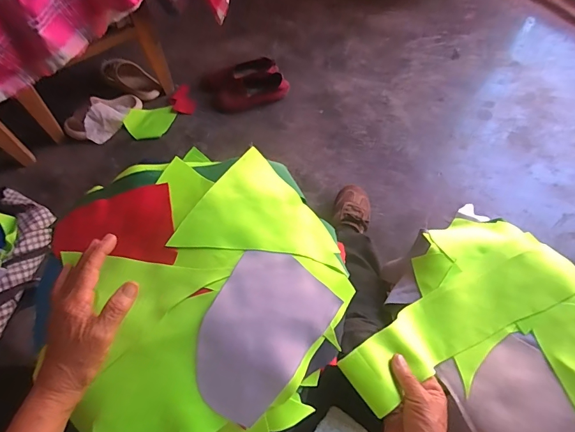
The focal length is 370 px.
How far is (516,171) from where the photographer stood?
1.07 metres

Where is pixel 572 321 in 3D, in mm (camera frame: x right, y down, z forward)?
(417, 154, 569)

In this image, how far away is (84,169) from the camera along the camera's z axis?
3.548 ft

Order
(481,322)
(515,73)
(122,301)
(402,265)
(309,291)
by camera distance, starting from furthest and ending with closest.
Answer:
(515,73) > (402,265) > (481,322) > (309,291) > (122,301)

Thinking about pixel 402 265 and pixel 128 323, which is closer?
pixel 128 323

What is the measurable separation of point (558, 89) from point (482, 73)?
0.23 meters

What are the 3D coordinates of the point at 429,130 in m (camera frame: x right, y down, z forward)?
(0.418, -0.254, 1.132)

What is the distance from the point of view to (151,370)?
0.37 metres

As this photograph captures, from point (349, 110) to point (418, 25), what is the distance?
0.47 meters

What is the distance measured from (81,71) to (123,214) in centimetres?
91.5

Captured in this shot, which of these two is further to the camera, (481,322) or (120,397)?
(481,322)

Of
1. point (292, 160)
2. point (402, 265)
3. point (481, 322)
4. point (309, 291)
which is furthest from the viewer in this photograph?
point (292, 160)

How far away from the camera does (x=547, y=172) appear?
42.61 inches

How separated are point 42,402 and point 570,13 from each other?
182.1 centimetres

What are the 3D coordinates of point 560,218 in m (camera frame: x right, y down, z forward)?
(0.721, 0.008, 1.027)

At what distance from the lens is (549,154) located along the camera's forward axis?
3.629ft

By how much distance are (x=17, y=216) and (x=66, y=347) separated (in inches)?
29.98

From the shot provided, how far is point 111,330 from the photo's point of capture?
34.6cm

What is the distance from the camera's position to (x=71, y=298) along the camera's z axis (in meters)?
0.35

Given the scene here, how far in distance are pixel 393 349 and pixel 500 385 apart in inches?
7.34

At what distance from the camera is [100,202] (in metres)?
0.45

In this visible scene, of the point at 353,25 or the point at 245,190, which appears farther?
the point at 353,25

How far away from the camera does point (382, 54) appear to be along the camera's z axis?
4.133ft
